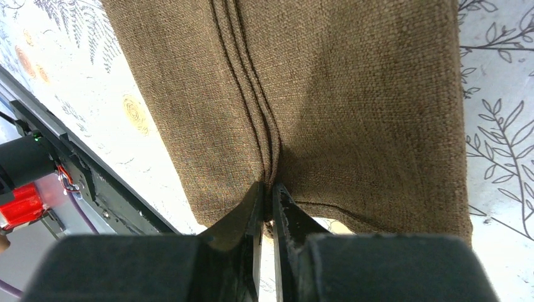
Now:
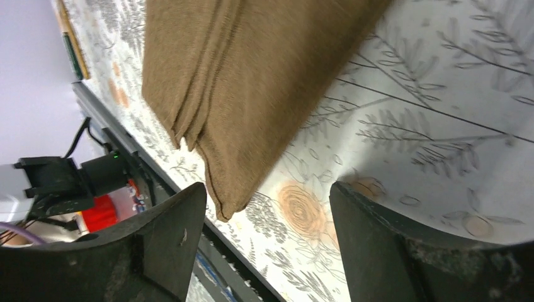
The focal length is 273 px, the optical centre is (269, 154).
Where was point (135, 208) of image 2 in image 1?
[66, 193]
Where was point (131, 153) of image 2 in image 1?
[58, 135]
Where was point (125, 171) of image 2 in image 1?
[52, 156]
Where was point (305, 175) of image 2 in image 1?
hidden
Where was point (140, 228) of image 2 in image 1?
on the gripper
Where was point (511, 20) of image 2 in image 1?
[516, 128]
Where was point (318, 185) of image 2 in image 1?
hidden
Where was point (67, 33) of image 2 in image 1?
out of view
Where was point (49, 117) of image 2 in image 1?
out of view
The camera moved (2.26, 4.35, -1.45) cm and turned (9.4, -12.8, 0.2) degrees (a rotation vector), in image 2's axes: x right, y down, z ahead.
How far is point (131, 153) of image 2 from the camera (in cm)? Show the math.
In image 1: (58, 135)
Lens distortion: small
Without the rotation = (58, 135) rotated by (-9.4, 12.8, -0.2) degrees = (142, 180)
Disparity in y = 180 − 153 = 27 px
Pixels from centre = 180 − 154 = 26 px
Depth = (focal length × move down − pixels from centre × move ahead) ÷ disparity = (273 × 4.35 − 26 × (-1.45)) ÷ 27 = (1187.55 − (-37.7)) ÷ 27 = 1225.25 ÷ 27 = 45.4 cm
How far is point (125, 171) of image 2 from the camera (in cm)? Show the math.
In image 1: (52, 156)
Lens distortion: small
Without the rotation = (52, 156) rotated by (-9.4, 12.8, -0.2) degrees = (136, 199)
Disparity in y = 199 − 171 = 28 px
Pixels from centre = 199 − 154 = 45 px
Depth = (focal length × move down − pixels from centre × move ahead) ÷ disparity = (273 × 4.35 − 45 × (-1.45)) ÷ 28 = (1187.55 − (-65.25)) ÷ 28 = 1252.8 ÷ 28 = 44.7 cm
